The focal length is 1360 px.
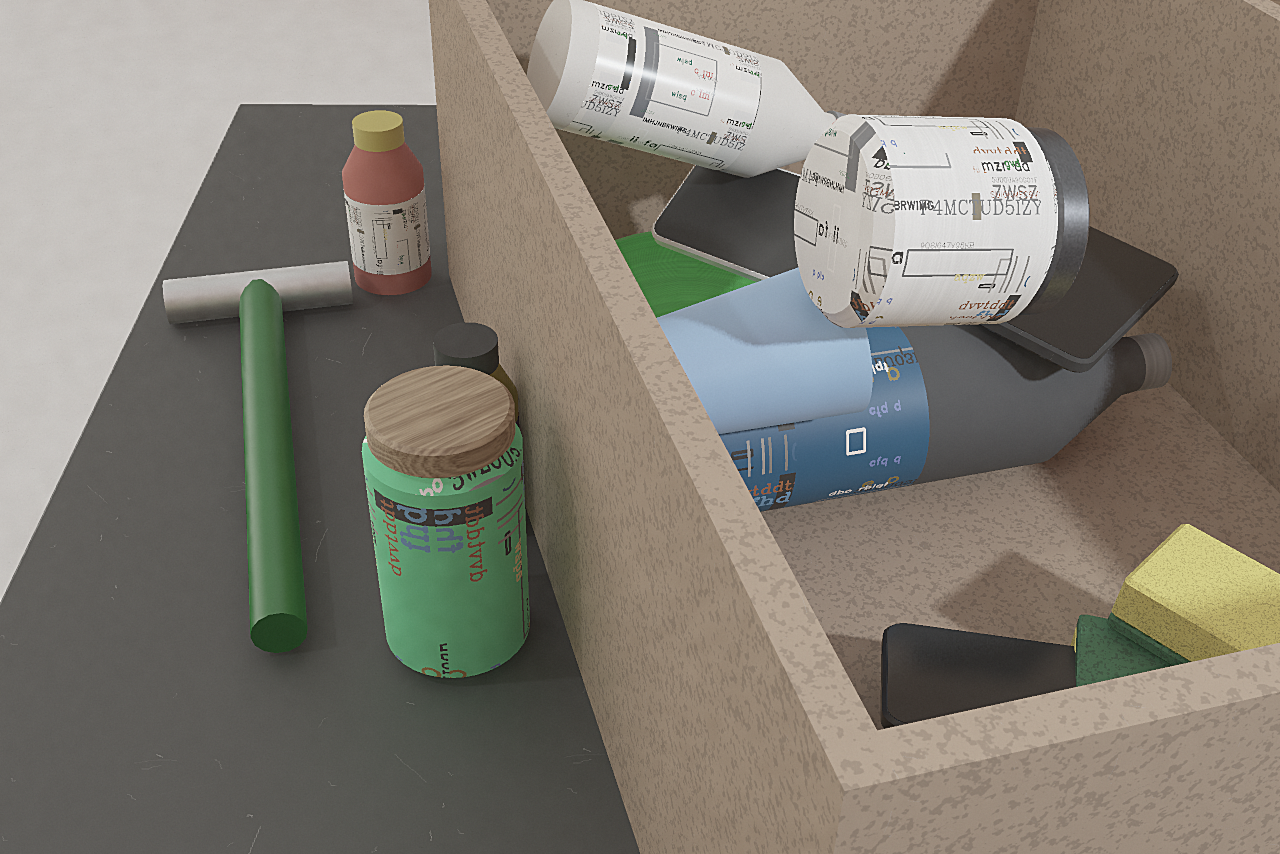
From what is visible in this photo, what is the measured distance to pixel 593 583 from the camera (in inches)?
21.54

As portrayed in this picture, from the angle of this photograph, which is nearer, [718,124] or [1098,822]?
[1098,822]

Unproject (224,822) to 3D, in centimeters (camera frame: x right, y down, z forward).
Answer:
(-16.6, 15.8, 54.5)

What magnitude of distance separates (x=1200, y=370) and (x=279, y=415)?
0.510 metres

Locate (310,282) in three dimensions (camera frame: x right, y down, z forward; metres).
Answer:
(-0.201, -0.088, 0.831)

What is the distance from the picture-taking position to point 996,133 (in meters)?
0.537

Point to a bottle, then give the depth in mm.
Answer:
(670,91), 690 mm

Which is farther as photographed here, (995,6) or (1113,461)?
(995,6)

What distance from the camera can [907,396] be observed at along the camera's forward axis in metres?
0.657

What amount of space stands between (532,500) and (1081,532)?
27.8 centimetres

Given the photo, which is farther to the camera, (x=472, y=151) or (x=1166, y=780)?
(x=472, y=151)

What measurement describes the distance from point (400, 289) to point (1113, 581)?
46.1 centimetres

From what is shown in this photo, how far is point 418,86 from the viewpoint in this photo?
3.063 meters

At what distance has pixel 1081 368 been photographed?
648 mm

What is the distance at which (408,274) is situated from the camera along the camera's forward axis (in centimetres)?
85.8

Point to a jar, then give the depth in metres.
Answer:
(448, 519), 0.544 metres

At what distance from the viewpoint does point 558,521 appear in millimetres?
608

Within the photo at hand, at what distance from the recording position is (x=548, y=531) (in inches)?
25.22

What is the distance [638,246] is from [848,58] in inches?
7.05
